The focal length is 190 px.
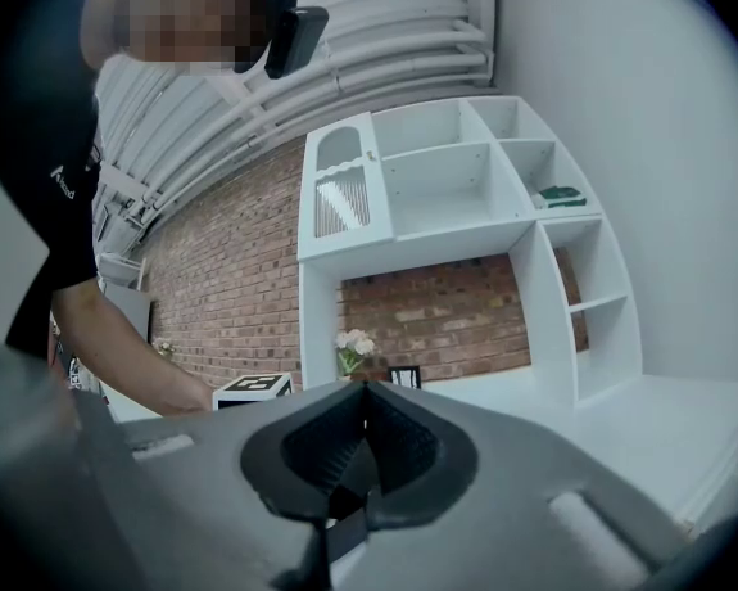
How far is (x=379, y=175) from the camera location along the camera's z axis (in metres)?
0.56

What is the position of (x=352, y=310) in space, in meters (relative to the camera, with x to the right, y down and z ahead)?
(-0.074, 0.067, 0.862)

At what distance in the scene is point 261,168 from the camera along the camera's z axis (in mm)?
1300

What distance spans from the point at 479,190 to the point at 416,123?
1.431 ft

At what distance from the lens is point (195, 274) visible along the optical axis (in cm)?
126.2

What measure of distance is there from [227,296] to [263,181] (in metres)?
0.90

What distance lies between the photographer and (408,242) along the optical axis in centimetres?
53.7

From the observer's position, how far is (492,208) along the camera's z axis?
2.127ft

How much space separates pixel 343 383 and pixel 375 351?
72.3 centimetres

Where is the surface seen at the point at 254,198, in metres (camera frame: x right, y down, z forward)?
(-0.859, -0.717, 1.224)

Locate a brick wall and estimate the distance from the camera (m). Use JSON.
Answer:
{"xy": [211, 299], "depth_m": 1.145}

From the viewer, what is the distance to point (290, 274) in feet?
3.26

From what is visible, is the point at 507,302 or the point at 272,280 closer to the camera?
the point at 507,302

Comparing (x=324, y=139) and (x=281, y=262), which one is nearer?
(x=324, y=139)

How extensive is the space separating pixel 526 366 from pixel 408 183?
0.84m

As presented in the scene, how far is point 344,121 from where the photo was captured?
67.7 cm

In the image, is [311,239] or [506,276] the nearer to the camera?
[311,239]

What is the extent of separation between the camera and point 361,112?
1.18 m
